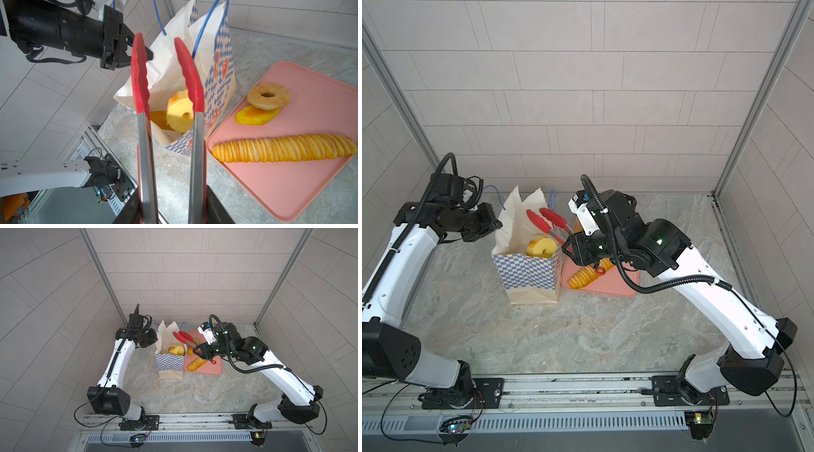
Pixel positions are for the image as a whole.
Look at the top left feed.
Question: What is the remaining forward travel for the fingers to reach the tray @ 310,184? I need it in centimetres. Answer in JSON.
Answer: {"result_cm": 15.2}

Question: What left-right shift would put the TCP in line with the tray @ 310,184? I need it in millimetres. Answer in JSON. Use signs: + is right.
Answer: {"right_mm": 339}

